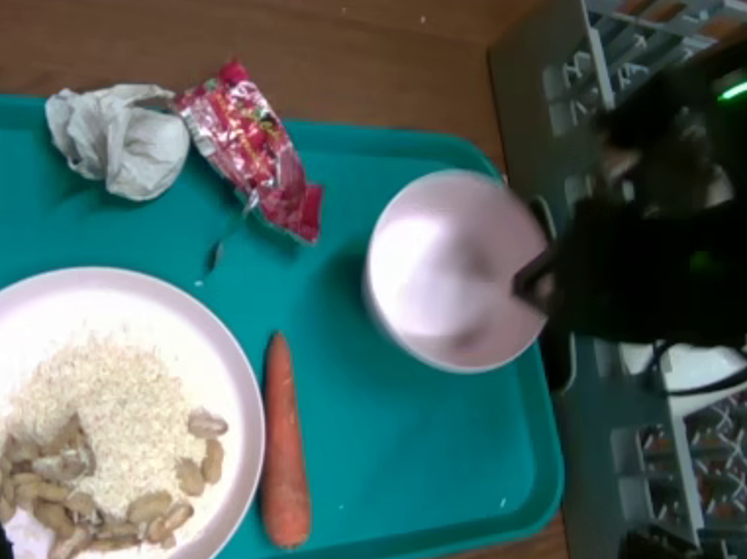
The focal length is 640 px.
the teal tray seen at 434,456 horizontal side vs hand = right
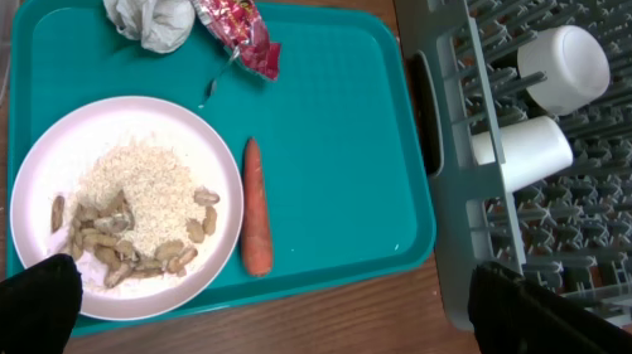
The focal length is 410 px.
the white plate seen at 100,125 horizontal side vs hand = left
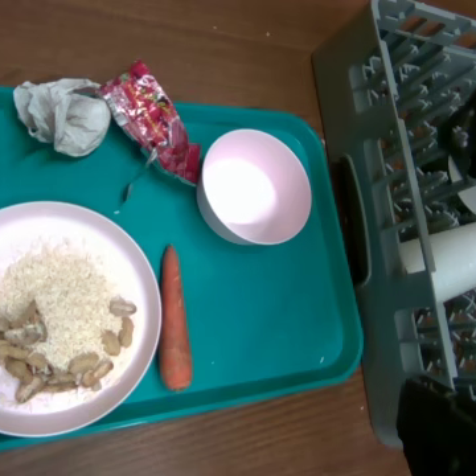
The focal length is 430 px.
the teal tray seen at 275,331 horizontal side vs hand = right
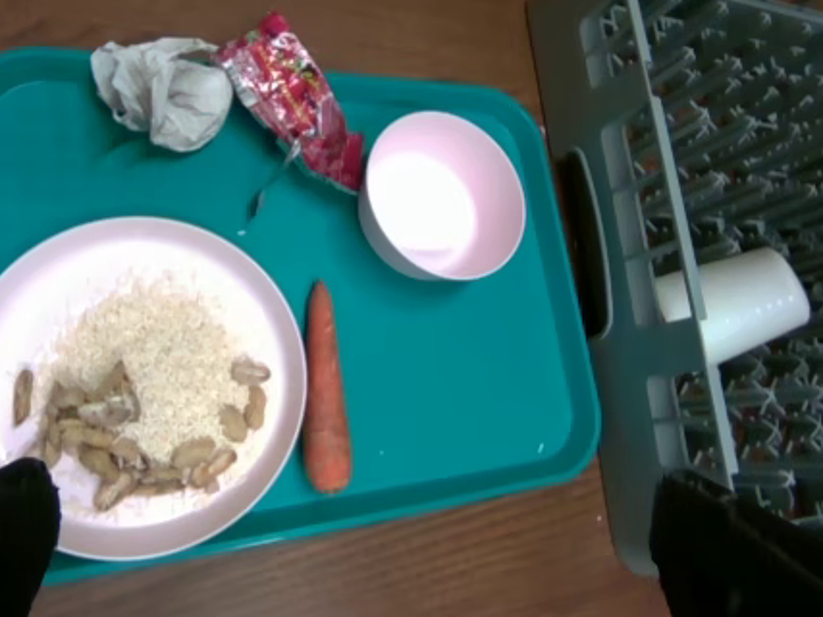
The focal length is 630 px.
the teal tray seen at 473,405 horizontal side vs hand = right
